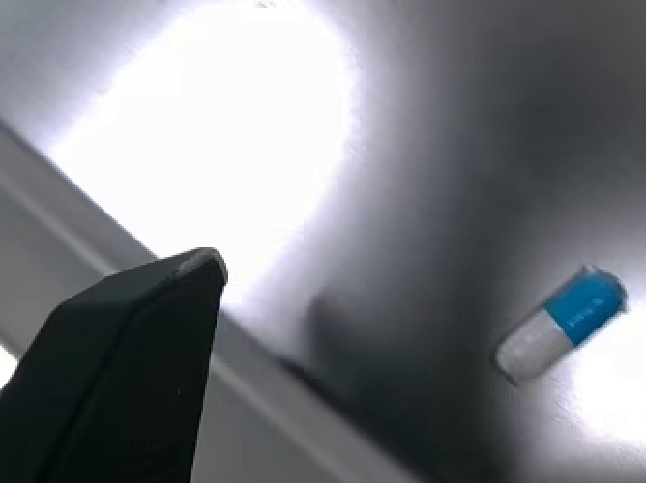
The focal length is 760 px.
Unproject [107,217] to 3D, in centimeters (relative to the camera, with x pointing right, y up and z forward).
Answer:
(-3.6, 0.4, 13.3)

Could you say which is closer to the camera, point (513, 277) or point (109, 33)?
point (513, 277)

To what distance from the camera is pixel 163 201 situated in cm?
13.3

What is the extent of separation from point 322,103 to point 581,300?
55 millimetres

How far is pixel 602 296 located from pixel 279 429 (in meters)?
0.053

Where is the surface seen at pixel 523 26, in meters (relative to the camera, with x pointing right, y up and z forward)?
(0.034, 0.037, 0.127)

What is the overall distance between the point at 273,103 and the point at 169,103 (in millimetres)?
19

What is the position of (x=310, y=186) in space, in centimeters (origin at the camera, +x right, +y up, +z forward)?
(-0.2, 0.9, 12.9)

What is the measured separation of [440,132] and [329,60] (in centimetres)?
2.3

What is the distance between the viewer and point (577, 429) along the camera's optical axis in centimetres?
11.3

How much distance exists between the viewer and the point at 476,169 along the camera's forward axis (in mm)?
123

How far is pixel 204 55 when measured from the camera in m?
0.137

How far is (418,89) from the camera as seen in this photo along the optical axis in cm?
12.8

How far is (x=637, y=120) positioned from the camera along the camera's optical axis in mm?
119

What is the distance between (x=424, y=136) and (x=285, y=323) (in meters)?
0.039

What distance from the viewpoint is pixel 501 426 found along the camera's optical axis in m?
0.115

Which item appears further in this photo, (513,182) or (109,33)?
(109,33)

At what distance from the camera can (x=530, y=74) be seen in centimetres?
12.5

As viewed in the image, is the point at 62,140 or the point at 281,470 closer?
the point at 281,470

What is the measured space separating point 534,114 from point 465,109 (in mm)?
12

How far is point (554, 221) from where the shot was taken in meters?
0.119
